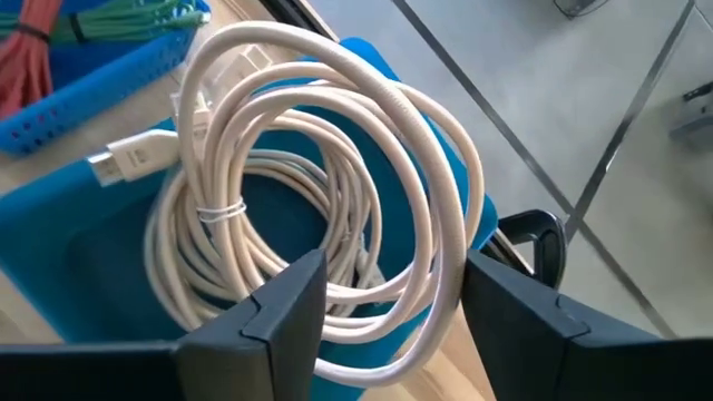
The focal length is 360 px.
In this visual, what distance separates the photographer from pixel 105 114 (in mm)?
242

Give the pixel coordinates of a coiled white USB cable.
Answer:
(333, 177)

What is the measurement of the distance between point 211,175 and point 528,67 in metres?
2.16

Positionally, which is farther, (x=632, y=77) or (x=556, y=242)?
(x=632, y=77)

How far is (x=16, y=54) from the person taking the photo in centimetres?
20.2

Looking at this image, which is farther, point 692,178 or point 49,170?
point 692,178

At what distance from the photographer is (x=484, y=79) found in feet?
5.83

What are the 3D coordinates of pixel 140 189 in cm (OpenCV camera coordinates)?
(-14.0, -0.6, 22.6)

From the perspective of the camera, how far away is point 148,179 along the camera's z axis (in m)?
0.22

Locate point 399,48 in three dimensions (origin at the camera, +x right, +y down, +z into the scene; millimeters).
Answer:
(157, -670, 1600)

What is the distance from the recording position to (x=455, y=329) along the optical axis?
1.018 ft

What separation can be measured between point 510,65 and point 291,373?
212.8cm

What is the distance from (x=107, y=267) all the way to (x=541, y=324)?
244 millimetres

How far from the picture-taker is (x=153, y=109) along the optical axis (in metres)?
0.26

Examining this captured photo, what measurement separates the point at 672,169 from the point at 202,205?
2951mm

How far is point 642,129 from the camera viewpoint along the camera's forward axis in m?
2.28

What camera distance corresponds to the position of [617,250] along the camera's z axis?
1823mm

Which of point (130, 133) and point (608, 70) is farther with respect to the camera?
point (608, 70)
